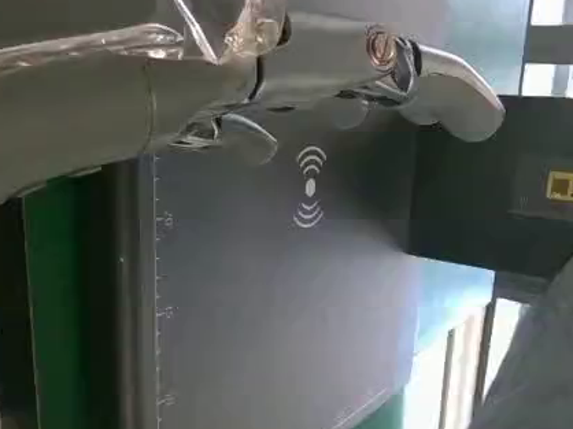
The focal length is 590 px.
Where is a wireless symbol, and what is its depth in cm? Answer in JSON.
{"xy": [311, 156], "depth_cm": 39.4}
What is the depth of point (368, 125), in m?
0.46
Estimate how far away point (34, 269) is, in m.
0.27
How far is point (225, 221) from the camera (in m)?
0.33
